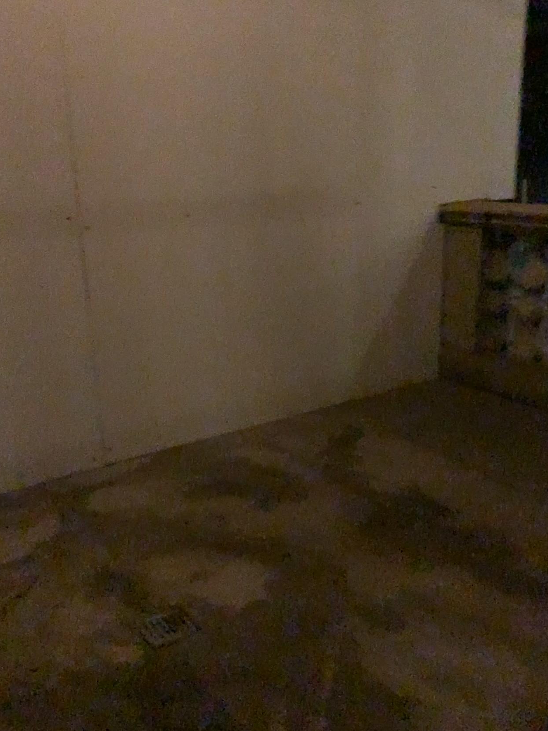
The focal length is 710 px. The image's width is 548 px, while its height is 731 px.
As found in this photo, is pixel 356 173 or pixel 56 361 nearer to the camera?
pixel 56 361

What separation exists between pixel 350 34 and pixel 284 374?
1648mm

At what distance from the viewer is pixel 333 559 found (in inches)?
93.1

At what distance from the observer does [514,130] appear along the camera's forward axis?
3.95 meters

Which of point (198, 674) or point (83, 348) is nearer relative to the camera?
point (198, 674)

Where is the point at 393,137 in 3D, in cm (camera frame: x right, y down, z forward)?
(60, -116, 357)

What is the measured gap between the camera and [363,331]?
3742mm

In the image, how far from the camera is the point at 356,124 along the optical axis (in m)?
3.42

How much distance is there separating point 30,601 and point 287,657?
2.68 feet

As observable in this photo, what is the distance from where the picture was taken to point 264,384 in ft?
11.5

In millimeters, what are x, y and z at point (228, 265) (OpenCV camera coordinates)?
(-212, -462, 3258)

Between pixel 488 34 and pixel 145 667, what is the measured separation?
3402mm

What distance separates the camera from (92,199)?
111 inches

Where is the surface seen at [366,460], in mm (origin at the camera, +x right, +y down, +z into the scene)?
(403, 412, 3093)

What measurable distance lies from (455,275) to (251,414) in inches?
56.3

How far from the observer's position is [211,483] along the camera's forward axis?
291 cm

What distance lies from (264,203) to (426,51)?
3.89ft

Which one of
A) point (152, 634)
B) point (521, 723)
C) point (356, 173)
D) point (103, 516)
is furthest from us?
point (356, 173)

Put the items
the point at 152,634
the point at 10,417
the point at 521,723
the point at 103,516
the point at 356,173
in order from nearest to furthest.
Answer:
the point at 521,723 → the point at 152,634 → the point at 103,516 → the point at 10,417 → the point at 356,173

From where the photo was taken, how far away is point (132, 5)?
2.73 metres

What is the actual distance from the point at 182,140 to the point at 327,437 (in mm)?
1487

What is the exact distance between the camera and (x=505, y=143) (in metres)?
3.92

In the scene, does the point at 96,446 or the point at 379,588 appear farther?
the point at 96,446
